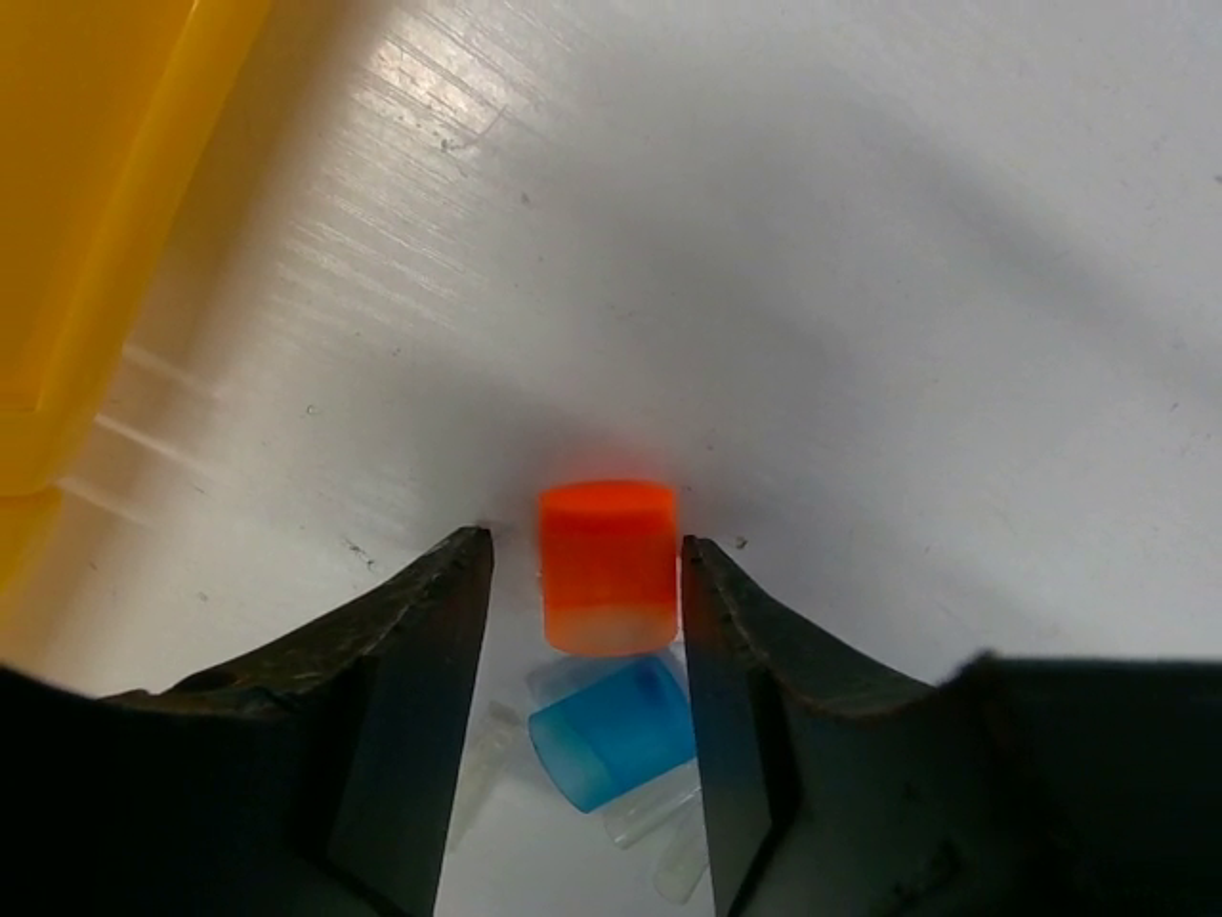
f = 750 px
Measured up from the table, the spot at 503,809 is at 0.0cm.
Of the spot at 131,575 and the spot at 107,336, the spot at 131,575 is lower.
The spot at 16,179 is 4.0cm above the table.
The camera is 13.8cm above the table.
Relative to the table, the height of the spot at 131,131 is 3.4cm.
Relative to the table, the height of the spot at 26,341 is 3.6cm.
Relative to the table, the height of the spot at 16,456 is 3.2cm.
